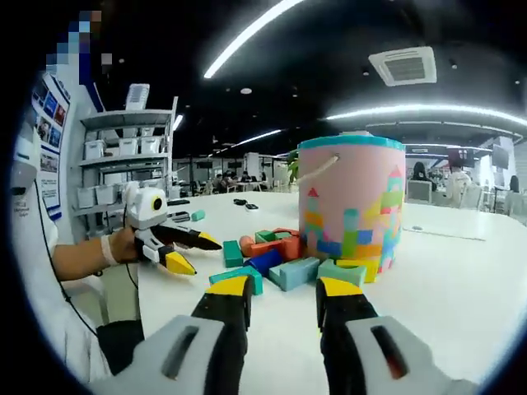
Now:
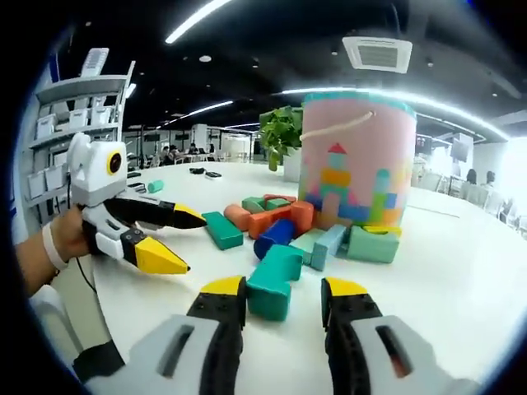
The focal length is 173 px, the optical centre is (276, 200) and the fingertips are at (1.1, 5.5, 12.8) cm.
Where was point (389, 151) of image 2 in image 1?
[358, 190]
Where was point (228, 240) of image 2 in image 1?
[231, 261]
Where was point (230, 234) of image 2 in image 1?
[233, 256]
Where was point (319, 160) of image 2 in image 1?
[304, 202]
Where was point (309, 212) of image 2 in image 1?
[294, 246]
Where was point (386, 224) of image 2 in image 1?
[362, 258]
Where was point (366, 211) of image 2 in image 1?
[339, 247]
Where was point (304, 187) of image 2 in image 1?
[300, 223]
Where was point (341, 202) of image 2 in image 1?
[318, 238]
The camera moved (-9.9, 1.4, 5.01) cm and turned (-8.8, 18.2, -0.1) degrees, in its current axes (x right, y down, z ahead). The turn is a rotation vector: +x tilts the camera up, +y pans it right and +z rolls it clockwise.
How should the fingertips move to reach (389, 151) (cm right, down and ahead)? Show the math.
Same point in image 1: (358, 190)
Lens distortion: too large to triangulate
Estimated depth ≈ 16.7 cm
Right of the camera ≈ 13.4 cm
Down from the camera ≈ -5.9 cm
From the fingertips = (right, down, depth) - fingertips = (13.4, -5.9, 16.7) - (1.1, 5.5, 12.8) = (12.3, -11.4, 3.9) cm
Between the fingers? no
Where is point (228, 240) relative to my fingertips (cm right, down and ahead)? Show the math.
Same point in image 1: (231, 261)
Lens distortion: small
Corrected for the turn = (231, 261) rotated by (8.8, -18.2, 0.1) degrees = (168, 239)
Parallax in x = 168 - 228 = -60 px
Pixels from centre = 168 - 276 = -108 px
Depth = (focal length · move right - pixels from centre · move ahead) / parallax = (173 · (-9.9) - (-108) · 5.01) / (-60) = (-1712.7 - (-541.08)) / (-60) = -1171.62 / (-60) = 19.5 cm
Right of the camera ≈ -5.7 cm
Down from the camera ≈ 4.8 cm
From the fingertips = (right, down, depth) - fingertips = (-5.7, 4.8, 19.5) - (1.1, 5.5, 12.8) = (-6.8, -0.7, 6.7) cm
Between the fingers? no
